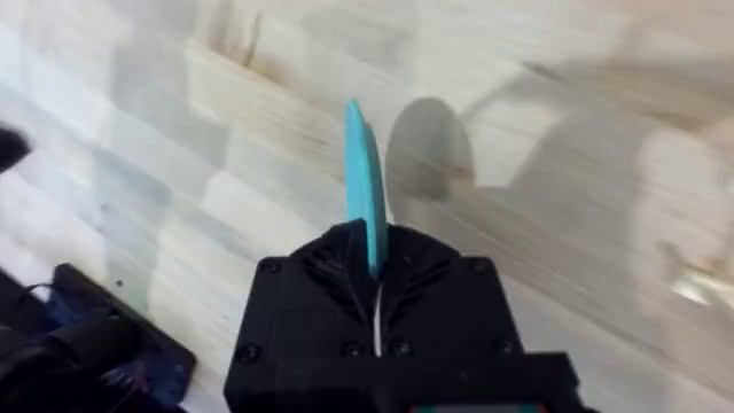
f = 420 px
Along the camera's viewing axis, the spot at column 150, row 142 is 40.1 cm out.
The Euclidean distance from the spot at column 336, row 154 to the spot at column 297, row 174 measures 4.1 cm.
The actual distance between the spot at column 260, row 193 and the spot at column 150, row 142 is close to 12.8 cm.
